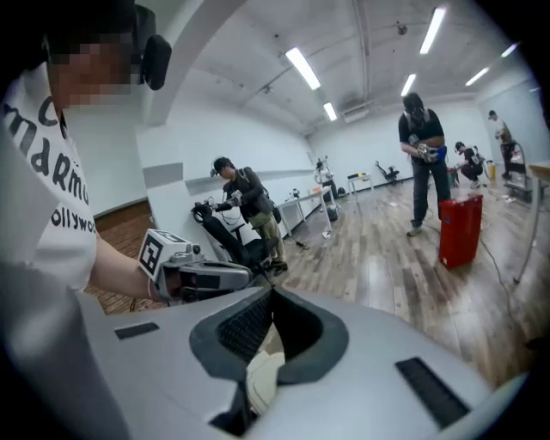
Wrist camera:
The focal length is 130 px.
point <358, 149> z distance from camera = 4.259 meters
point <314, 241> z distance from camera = 2.214 meters
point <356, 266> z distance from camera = 1.193 meters
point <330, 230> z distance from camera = 2.317 meters
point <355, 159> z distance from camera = 4.485 meters
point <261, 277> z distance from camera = 1.693 meters
